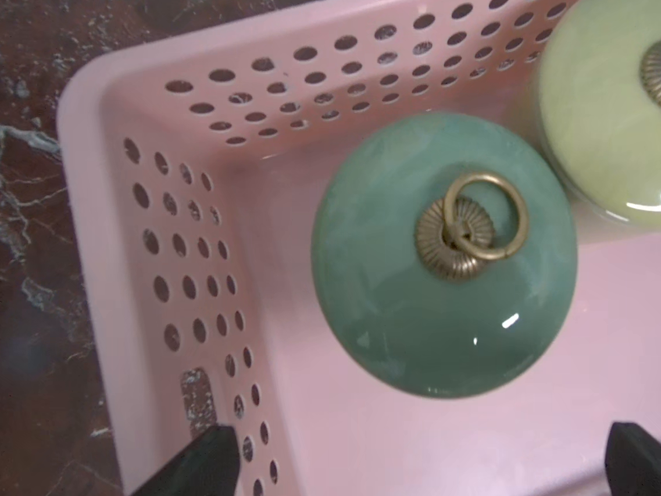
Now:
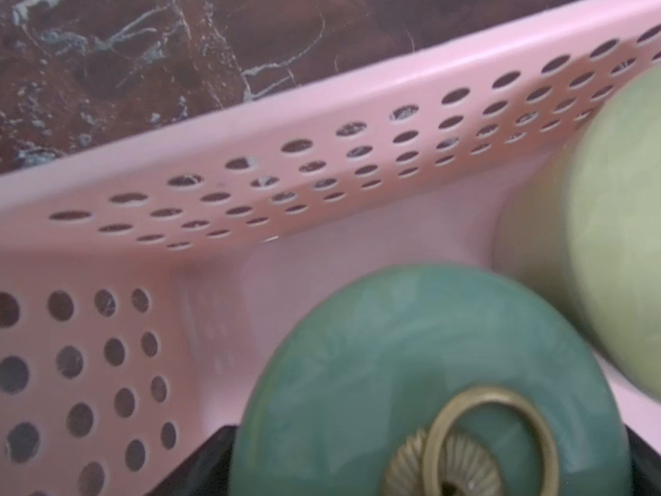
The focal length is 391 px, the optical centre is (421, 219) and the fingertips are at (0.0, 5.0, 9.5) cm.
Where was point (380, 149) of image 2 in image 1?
[403, 58]
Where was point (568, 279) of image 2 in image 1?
[539, 126]
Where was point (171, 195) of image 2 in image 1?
[247, 80]
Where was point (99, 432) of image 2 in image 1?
[190, 258]
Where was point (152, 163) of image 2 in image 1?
[242, 44]
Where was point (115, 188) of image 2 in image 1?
[214, 64]
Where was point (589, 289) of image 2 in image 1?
[551, 127]
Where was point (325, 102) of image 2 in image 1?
[366, 4]
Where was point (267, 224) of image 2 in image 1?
[306, 130]
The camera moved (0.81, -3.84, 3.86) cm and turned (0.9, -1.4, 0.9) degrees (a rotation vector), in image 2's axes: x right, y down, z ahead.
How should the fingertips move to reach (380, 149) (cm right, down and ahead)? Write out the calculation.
Same point in image 1: (403, 58)
Lens distortion: small, but non-square pixels can throw off triangulation
Depth ≈ 12.1 cm
Right of the camera ≈ -1.3 cm
Down from the camera ≈ -2.0 cm
Offset = (right, down, depth) − fingertips = (-1.3, -2.0, 12.1) − (0.0, 5.0, 9.5) = (-1.3, -7.0, 2.6) cm
If I closed now, would that point be between the fingertips? no
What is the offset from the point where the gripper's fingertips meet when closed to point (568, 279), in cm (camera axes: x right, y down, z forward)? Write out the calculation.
Same point in image 1: (539, 126)
Lens distortion: small, but non-square pixels can throw off triangulation
Depth ≈ 8.6 cm
Right of the camera = (x − centre x) × depth / focal length = (568 − 421) × 8.6 / 391 = 3.2 cm
Down from the camera = (y − centre y) × depth / focal length = (279 − 219) × 8.6 / 391 = 1.3 cm
Offset = (right, down, depth) − fingertips = (3.2, 1.3, 8.6) − (0.0, 5.0, 9.5) = (3.2, -3.7, -0.9) cm
If I closed now, would that point be between the fingertips? no
